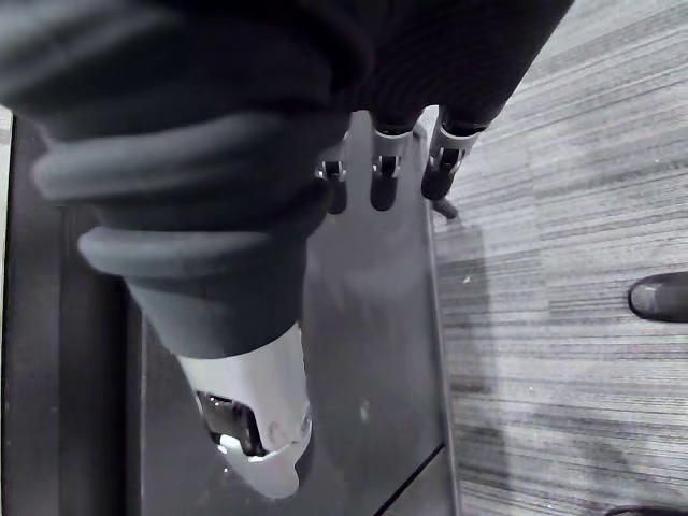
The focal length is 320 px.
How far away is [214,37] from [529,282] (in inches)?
24.98

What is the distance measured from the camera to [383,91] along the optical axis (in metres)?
0.074

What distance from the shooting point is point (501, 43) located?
62mm

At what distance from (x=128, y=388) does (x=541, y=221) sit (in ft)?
2.060

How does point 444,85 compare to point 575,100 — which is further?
point 575,100

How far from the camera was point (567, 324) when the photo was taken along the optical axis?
52.8 cm

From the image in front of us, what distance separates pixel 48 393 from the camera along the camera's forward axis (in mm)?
97

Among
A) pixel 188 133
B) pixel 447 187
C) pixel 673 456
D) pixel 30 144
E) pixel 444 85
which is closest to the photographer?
pixel 188 133

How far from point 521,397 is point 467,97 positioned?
0.621 m

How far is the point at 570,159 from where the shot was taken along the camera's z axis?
539 mm

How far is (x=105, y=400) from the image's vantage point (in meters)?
0.109

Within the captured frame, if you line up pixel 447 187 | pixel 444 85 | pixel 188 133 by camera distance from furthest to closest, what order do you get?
pixel 447 187 → pixel 444 85 → pixel 188 133

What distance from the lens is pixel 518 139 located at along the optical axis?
58.8 centimetres

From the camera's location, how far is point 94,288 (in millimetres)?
110

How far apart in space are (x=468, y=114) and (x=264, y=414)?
0.092 m

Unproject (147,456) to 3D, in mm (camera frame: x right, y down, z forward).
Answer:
(-68, 68, 117)

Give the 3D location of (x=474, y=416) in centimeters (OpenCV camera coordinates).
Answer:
(26.0, 27.6, 60.5)

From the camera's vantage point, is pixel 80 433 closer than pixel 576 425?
Yes

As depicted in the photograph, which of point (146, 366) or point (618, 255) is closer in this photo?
point (146, 366)

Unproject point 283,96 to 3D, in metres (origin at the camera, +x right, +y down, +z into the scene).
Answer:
(-0.007, -0.024, 0.045)

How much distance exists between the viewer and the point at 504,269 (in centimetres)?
58.9

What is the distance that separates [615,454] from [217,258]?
0.675m
